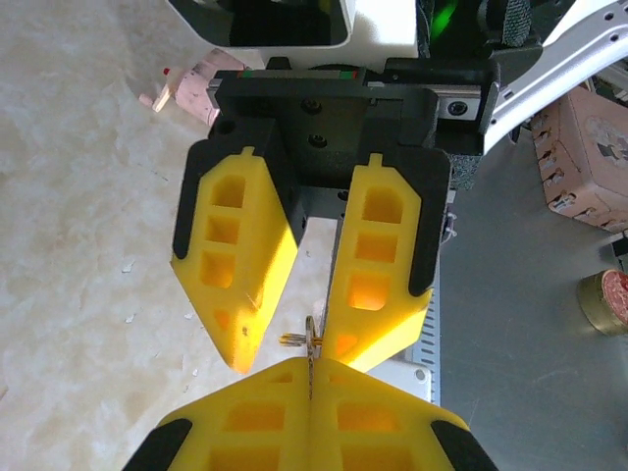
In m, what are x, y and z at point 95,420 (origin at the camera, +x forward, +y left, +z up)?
(0.326, 0.181, -0.155)

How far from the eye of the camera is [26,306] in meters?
0.343

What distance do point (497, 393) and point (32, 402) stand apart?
1.619 ft

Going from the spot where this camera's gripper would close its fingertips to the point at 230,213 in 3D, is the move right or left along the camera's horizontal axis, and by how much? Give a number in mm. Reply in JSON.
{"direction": "left", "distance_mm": 24}

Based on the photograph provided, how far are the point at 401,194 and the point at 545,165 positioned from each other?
0.732 m

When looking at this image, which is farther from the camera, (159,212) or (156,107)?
(156,107)

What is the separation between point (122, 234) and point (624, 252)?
80.3 cm

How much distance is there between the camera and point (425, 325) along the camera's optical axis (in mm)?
482

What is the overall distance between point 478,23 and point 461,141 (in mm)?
95

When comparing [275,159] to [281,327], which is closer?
[275,159]

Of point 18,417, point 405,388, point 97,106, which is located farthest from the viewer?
point 97,106

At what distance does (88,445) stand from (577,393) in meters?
0.584

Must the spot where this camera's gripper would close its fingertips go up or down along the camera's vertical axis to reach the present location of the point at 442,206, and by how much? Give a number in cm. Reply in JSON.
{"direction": "up", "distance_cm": 4.3}

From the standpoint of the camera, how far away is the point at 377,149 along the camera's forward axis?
0.109 metres

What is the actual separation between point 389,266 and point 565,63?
1.173 ft

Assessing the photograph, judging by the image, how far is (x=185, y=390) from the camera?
1.181 feet

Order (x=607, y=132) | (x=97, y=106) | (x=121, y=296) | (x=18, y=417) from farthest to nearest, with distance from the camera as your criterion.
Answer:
(x=607, y=132) → (x=97, y=106) → (x=121, y=296) → (x=18, y=417)

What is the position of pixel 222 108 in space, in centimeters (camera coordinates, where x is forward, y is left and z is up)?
(13.0, 2.9, 4.4)

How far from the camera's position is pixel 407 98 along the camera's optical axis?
112mm

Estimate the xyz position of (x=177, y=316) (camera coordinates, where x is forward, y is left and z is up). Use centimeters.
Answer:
(38.4, 13.0, -7.8)

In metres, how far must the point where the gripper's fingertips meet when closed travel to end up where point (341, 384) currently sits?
0.017

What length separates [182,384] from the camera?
1.183 feet

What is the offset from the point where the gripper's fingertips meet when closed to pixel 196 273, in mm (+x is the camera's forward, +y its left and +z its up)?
(20, 33, 24)

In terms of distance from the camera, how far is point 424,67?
12.0cm

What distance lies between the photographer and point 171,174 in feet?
1.467

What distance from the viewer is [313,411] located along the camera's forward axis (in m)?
0.067

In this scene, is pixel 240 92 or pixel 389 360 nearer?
pixel 240 92
